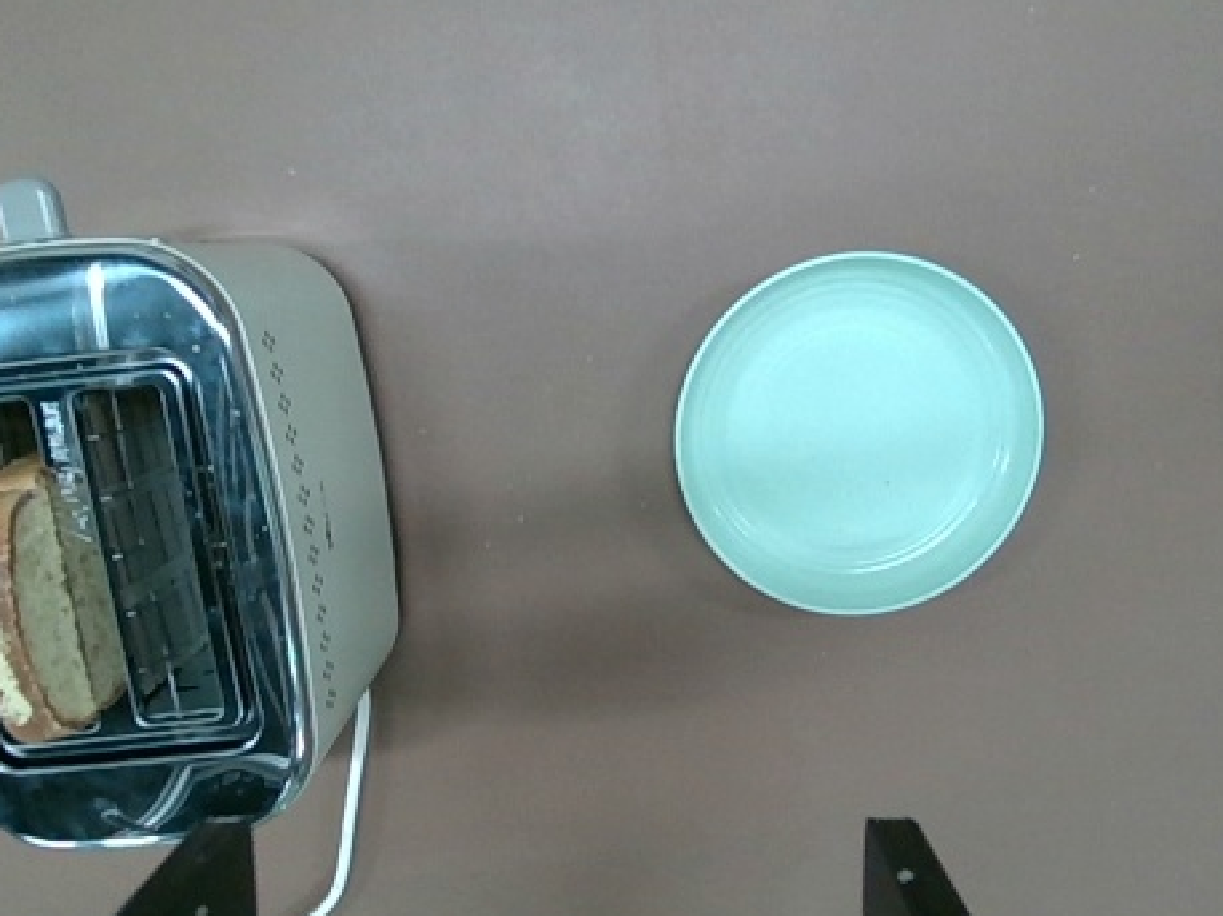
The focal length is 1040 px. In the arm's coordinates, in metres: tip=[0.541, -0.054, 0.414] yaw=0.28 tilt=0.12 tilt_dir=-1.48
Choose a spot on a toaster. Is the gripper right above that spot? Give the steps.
Toaster: pixel (182, 385)
Spot straight below the gripper: (626, 402)
Offset right in the picture ≈ -0.165 m
Offset up in the picture ≈ 0.039 m
Picture right, in the arm's axes = (cos(yaw), sin(yaw)) = (cos(0.28), sin(0.28)) = (0.961, 0.276)
Picture up, in the arm's axes = (-sin(yaw), cos(yaw)) = (-0.276, 0.961)
Move = offset right · picture right + offset up · picture up = -0.165 · (0.961, 0.276) + 0.039 · (-0.276, 0.961) = (-0.169, -0.008) m
Goal = tip + move = (0.541, -0.054) + (-0.169, -0.008) = (0.372, -0.062) m
Distance to move = √((-0.169)² + (-0.008)²) = 0.169 m
Lined up (within 0.02 m)? 0.169 ≥ 0.02, so no
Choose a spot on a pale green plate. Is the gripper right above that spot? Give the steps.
Pale green plate: pixel (861, 404)
Spot straight below the gripper: (626, 402)
Offset right in the picture ≈ 0.129 m
Offset up in the picture ≈ -0.003 m
Picture right, in the arm's axes = (cos(yaw), sin(yaw)) = (cos(0.28), sin(0.28)) = (0.961, 0.276)
Picture up, in the arm's axes = (-sin(yaw), cos(yaw)) = (-0.276, 0.961)
Move = offset right · picture right + offset up · picture up = 0.129 · (0.961, 0.276) + (-0.003) · (-0.276, 0.961) = (0.125, 0.033) m
Goal = tip + move = (0.541, -0.054) + (0.125, 0.033) = (0.666, -0.021) m
Distance to move = √(0.125² + 0.033²) = 0.129 m
Lined up (within 0.02 m)? 0.129 ≥ 0.02, so no
